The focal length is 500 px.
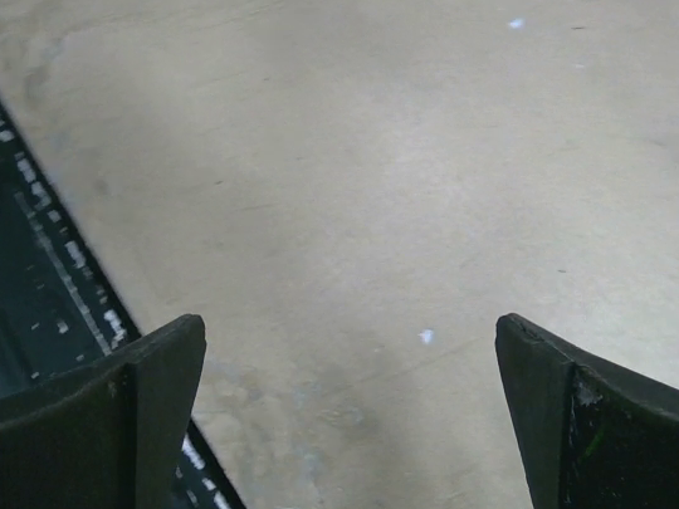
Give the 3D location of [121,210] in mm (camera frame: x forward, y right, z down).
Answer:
(228, -99, -20)

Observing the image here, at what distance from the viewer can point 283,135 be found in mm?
237

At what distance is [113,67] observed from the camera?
25.3 cm

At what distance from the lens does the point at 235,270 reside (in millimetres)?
216

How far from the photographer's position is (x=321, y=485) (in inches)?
7.38

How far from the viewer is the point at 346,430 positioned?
0.635ft

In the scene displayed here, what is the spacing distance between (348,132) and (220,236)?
0.08 meters

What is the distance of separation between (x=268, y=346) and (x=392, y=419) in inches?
2.32

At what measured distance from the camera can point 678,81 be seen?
235mm

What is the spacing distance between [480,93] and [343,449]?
0.17 m

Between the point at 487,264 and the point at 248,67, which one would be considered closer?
the point at 487,264

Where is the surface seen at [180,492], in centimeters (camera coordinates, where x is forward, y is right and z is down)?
(18.6, -6.1, 9.1)

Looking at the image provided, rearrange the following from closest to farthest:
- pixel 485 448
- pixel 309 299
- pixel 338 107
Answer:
pixel 485 448 < pixel 309 299 < pixel 338 107

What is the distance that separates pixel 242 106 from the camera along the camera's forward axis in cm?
24.2

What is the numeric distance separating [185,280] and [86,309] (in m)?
0.04

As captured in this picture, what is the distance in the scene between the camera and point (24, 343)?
0.680ft

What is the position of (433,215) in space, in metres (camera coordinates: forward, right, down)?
(0.220, 0.042, -0.017)

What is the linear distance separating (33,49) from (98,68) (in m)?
0.04

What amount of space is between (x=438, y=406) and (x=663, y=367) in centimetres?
9.4

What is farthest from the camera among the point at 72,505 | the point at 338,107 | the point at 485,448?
the point at 338,107

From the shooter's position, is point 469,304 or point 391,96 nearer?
point 469,304

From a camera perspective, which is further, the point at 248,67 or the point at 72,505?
the point at 248,67

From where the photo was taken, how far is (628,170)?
0.22 metres
